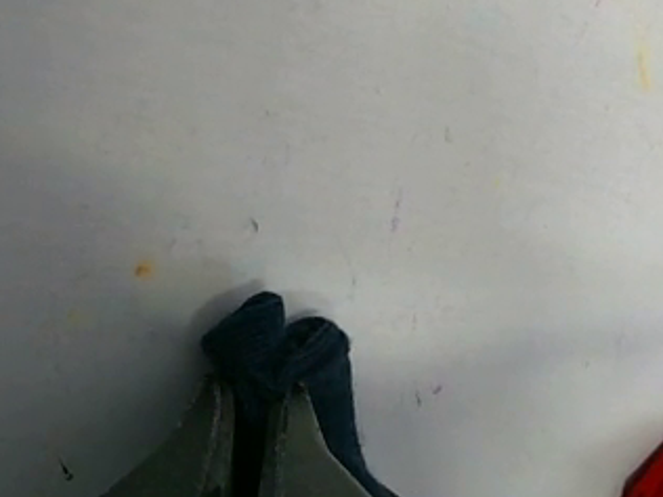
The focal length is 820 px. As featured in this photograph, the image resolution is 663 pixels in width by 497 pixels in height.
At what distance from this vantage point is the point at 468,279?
0.197 metres

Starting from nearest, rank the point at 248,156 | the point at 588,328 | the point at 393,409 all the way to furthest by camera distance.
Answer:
the point at 248,156
the point at 393,409
the point at 588,328

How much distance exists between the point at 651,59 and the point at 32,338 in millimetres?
166

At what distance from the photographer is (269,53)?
13.5 centimetres

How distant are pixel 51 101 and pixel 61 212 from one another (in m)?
0.017

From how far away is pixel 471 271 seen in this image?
0.642ft

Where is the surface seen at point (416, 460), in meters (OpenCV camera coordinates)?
(0.022, 0.055, 0.212)

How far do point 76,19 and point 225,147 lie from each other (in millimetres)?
33

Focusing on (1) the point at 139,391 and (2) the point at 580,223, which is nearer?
(1) the point at 139,391

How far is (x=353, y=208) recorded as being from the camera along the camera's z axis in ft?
0.530

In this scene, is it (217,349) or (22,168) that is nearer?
(22,168)

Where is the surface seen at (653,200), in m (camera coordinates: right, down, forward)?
(0.093, -0.014, 0.244)

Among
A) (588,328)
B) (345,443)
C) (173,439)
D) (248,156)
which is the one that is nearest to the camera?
(173,439)

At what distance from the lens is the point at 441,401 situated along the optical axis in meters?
0.209

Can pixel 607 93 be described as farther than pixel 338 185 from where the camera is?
Yes

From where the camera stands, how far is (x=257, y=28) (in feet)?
0.432

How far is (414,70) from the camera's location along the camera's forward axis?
158 millimetres

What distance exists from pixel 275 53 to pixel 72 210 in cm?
4.2

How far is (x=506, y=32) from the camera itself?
17.2 cm

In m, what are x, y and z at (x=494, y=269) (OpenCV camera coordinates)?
(0.039, 0.005, 0.201)

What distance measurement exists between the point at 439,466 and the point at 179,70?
139mm

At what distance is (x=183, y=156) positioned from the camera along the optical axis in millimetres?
131

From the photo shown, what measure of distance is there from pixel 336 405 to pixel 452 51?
2.91 inches
